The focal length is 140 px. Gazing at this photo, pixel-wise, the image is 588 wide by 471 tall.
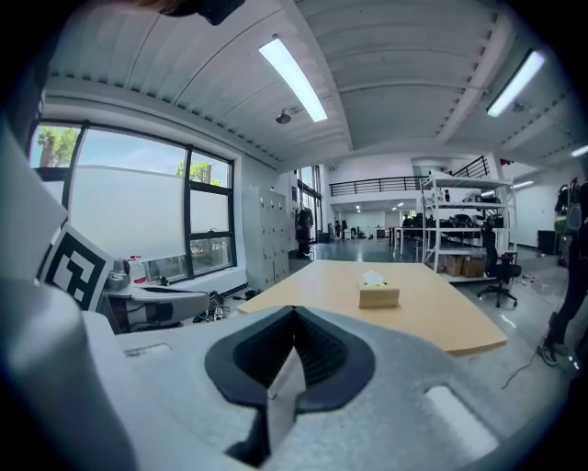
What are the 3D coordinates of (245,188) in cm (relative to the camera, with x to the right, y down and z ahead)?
(-95.2, -96.4, 248.6)

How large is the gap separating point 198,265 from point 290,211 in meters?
2.783

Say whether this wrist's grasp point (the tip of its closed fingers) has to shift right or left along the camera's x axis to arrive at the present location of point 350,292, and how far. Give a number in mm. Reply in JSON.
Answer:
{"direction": "right", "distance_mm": 284}

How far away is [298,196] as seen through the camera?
14.556 feet

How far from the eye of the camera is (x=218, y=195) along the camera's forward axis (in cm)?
227.7

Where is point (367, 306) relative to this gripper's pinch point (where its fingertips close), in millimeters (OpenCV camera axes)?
(286, 213, 372)

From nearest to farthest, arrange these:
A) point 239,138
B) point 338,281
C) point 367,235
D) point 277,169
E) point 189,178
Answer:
1. point 338,281
2. point 189,178
3. point 239,138
4. point 277,169
5. point 367,235

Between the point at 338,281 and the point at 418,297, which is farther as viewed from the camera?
the point at 338,281

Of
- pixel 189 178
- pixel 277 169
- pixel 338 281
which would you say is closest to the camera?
pixel 338 281

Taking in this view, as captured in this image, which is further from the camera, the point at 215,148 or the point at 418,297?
the point at 215,148

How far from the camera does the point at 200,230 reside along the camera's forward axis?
6.668 feet

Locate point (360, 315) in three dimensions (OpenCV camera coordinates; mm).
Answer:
(239, 285, 447)

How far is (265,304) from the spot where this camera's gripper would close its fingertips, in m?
0.533

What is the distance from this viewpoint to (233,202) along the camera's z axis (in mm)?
2512

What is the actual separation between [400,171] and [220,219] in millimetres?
5454

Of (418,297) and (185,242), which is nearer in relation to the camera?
(418,297)

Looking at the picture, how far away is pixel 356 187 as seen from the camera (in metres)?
4.528

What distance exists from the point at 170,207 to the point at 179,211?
150 mm

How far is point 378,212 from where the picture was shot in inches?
180.10

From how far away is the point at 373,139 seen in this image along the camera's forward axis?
2.239 m

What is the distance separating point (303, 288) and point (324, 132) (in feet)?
8.846

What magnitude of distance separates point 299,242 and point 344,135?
8.666 ft

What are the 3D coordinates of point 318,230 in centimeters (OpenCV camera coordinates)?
(83.1, -29.9, 503.8)

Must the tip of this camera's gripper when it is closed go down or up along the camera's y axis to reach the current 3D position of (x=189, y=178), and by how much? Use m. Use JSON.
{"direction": "up", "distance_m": 1.004}

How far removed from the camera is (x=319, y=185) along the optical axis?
496.6 cm

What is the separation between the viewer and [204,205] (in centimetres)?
206.4

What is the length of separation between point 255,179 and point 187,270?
213.6 centimetres
